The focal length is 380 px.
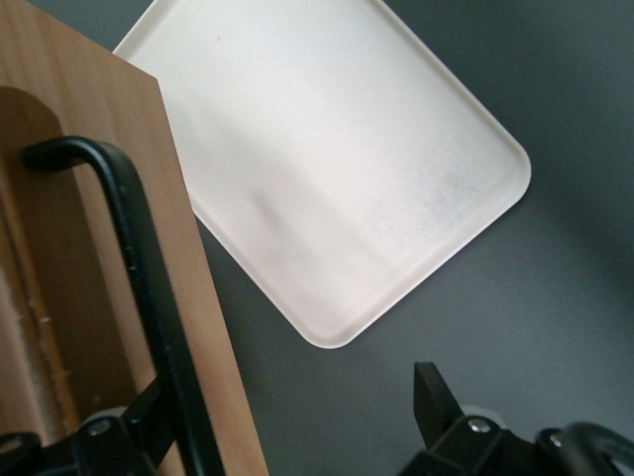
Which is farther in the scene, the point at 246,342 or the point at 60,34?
the point at 246,342

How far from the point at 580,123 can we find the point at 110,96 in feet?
1.197

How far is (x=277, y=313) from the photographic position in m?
0.400

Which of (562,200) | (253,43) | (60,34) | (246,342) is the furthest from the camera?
(246,342)

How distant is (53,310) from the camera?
0.406 ft

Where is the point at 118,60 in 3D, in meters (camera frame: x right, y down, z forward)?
(-0.105, -0.092, 0.195)

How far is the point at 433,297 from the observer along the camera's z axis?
1.216 feet

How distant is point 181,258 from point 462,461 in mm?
164

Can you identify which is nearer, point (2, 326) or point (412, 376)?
point (2, 326)

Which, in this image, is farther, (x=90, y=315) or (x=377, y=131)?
(x=377, y=131)

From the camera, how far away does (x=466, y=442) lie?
89 millimetres

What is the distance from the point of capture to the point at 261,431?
41.8cm

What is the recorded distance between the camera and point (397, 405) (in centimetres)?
38.8

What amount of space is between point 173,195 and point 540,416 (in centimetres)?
38.4

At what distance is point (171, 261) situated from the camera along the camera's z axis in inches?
7.57

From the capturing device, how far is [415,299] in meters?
0.374

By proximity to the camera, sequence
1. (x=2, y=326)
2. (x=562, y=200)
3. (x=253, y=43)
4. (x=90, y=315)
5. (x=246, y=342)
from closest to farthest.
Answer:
(x=2, y=326)
(x=90, y=315)
(x=562, y=200)
(x=253, y=43)
(x=246, y=342)

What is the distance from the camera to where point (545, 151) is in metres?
0.341

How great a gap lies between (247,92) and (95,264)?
28.1 centimetres

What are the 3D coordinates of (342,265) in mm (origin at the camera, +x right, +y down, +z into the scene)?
(21, 27, 382)

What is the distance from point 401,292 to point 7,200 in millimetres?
318

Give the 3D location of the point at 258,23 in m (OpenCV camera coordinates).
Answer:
(-0.062, -0.211, 0.372)

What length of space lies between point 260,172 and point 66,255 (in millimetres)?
264
